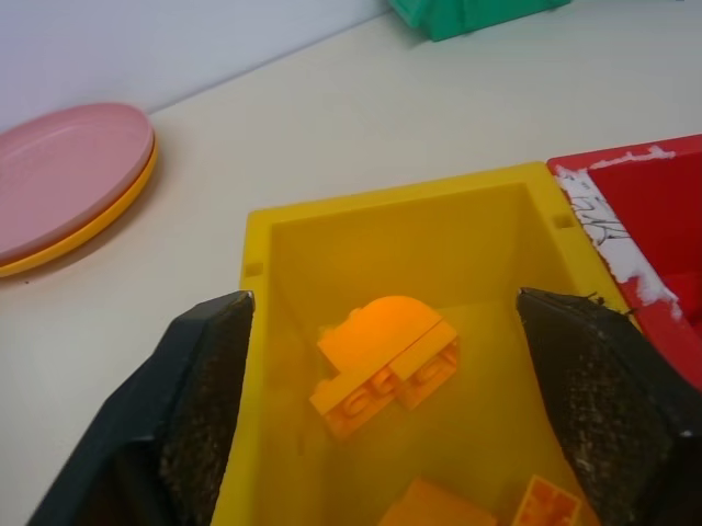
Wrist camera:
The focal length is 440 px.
- Depth estimate for the surface at (157, 132), please.
1) 0.202 meters
2) 1.547 meters
3) 0.785 meters
4) 0.398 meters
- 4
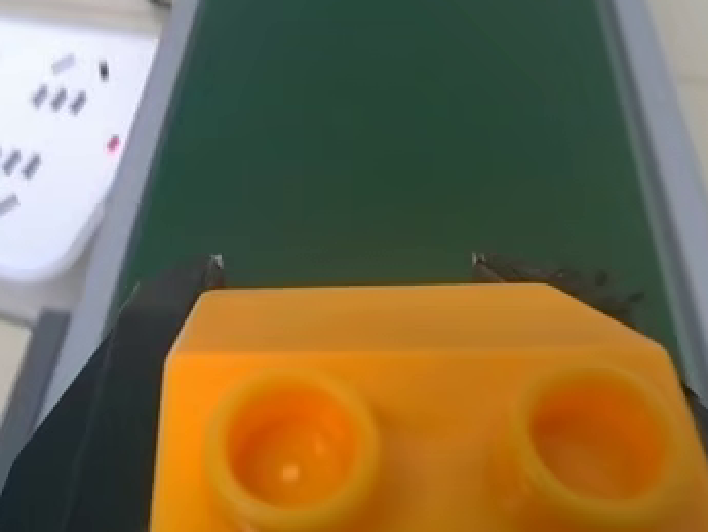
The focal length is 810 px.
- Depth estimate for the surface at (66, 87), please.
1) 0.241 meters
2) 0.117 meters
3) 0.057 meters
4) 0.496 meters
- 1
